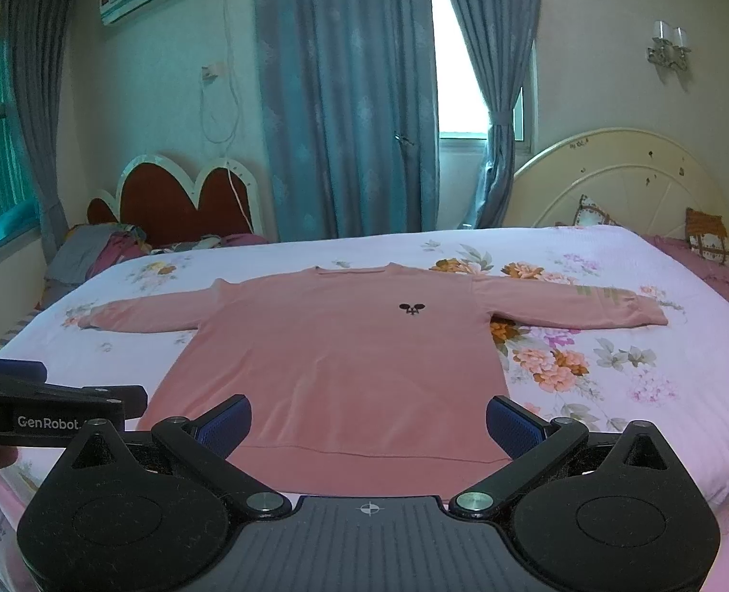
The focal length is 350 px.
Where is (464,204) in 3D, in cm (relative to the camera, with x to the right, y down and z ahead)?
(50.1, -46.4, 170.5)

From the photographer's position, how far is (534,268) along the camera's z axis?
72.5 centimetres

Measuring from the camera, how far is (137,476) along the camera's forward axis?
5.4 cm

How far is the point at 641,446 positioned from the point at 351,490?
11.58 inches

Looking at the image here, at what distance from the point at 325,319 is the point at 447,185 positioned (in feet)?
4.282

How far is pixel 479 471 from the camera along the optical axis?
0.310 meters

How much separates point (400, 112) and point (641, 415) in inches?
59.88

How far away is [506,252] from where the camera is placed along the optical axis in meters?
0.802

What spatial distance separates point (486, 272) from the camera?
0.727 metres

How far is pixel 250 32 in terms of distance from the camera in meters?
1.420

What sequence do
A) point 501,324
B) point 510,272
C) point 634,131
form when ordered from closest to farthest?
1. point 501,324
2. point 510,272
3. point 634,131

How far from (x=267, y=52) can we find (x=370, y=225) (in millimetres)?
1037

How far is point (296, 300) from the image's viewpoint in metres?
0.671

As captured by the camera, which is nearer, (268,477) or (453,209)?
(268,477)

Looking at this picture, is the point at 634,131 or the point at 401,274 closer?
the point at 401,274

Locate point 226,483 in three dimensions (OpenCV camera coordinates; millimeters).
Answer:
(-28, 37, 60)

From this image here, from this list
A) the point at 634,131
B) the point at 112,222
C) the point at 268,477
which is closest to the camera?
the point at 268,477

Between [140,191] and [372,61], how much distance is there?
4.954 feet

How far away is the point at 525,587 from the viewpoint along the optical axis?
0.110 ft

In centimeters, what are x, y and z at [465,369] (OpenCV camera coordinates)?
(13.5, 9.7, 45.5)

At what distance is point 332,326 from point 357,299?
98mm

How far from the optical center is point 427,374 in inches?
17.85

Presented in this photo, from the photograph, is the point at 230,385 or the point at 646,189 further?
the point at 646,189
